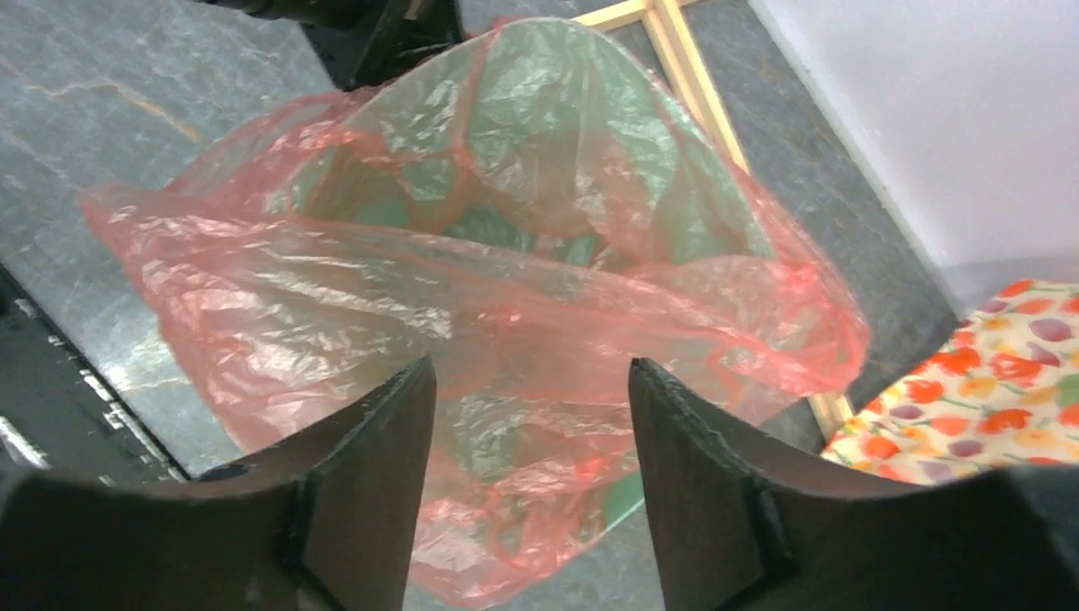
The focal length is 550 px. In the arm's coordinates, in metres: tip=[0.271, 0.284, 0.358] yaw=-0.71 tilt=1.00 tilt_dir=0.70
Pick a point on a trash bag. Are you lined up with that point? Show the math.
Trash bag: at (493, 217)
Spot straight below the gripper: (498, 367)
Offset right in the picture ~ 0.012 m
Offset up in the picture ~ 0.079 m
Picture right, in the arm's axes = (cos(yaw), sin(yaw)) = (cos(-0.71), sin(-0.71)) = (0.758, -0.652)
Picture up, in the arm's axes = (-sin(yaw), cos(yaw)) = (0.652, 0.758)
Move = offset right * picture right + offset up * picture up = 0.012 * (0.758, -0.652) + 0.079 * (0.652, 0.758) = (0.061, 0.052) m
New position = tip + move = (0.271, 0.284) + (0.061, 0.052) = (0.332, 0.336) m
Length of the move = sqrt(0.061**2 + 0.052**2) = 0.080 m
Lined up (within 0.02 m)? 0.080 >= 0.02, so no
